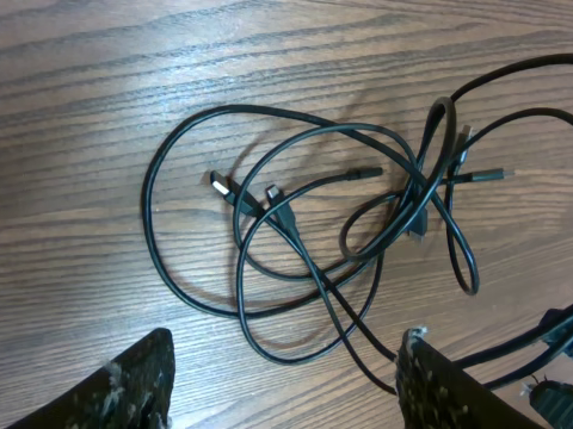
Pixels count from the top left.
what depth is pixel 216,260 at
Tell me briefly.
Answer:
Roughly 0.266 meters from the viewpoint.
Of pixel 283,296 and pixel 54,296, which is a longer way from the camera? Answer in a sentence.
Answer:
Pixel 283,296 is farther.
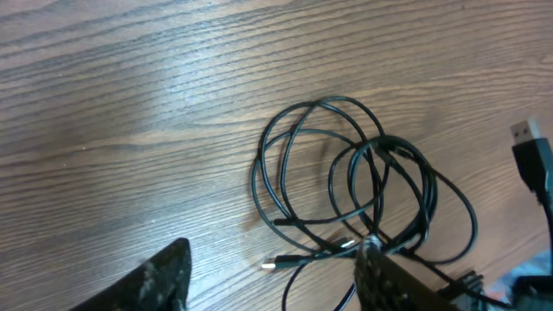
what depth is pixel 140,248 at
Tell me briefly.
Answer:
Roughly 0.267 meters from the viewpoint.
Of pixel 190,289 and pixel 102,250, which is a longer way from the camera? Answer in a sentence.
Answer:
Pixel 190,289 is farther.
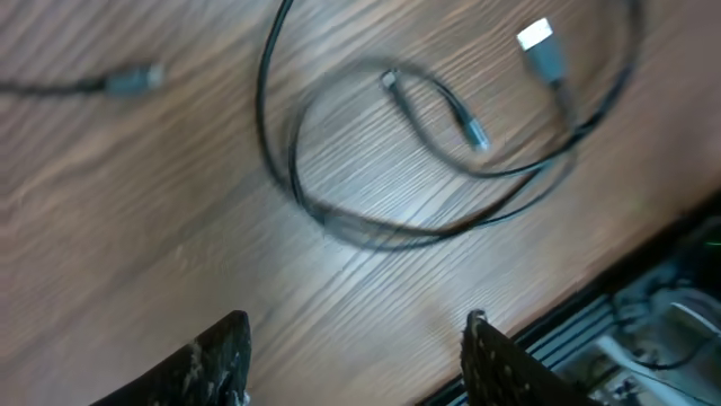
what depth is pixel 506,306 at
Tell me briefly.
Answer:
Roughly 0.353 meters from the viewpoint.
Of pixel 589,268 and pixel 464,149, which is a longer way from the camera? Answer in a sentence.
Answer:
Pixel 589,268 is farther.
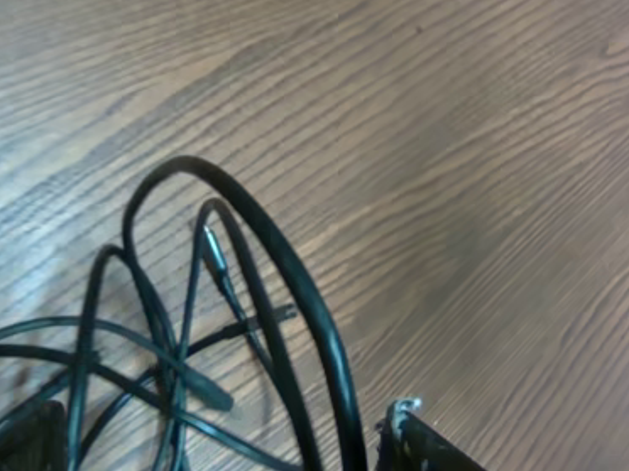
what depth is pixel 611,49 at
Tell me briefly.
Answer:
Roughly 0.551 meters from the viewpoint.
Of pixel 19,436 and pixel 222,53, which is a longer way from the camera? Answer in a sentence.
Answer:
Pixel 222,53 is farther.
